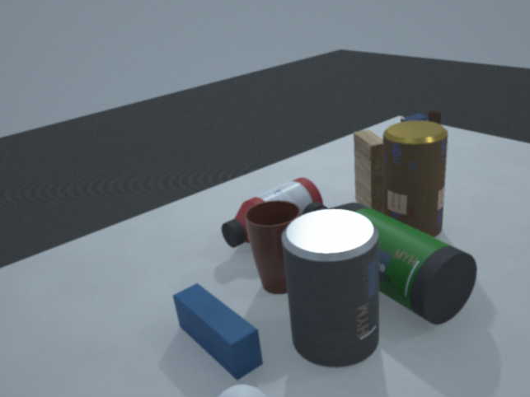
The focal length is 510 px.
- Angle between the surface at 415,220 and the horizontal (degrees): 90
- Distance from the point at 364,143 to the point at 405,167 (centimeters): 9.0
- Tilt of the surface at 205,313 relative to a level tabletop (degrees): 0
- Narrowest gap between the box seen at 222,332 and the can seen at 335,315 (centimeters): 2.9
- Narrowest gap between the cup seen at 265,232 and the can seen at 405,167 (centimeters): 11.8
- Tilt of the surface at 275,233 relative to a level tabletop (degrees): 89
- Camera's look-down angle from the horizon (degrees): 25
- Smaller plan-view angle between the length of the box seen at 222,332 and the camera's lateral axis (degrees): 52
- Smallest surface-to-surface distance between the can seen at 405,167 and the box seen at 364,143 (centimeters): 1.5
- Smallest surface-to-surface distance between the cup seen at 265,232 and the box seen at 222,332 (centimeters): 6.0
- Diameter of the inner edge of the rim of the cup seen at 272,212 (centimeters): 5.1
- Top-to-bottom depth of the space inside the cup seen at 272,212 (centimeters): 8.0
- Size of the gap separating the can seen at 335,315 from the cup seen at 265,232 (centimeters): 3.8
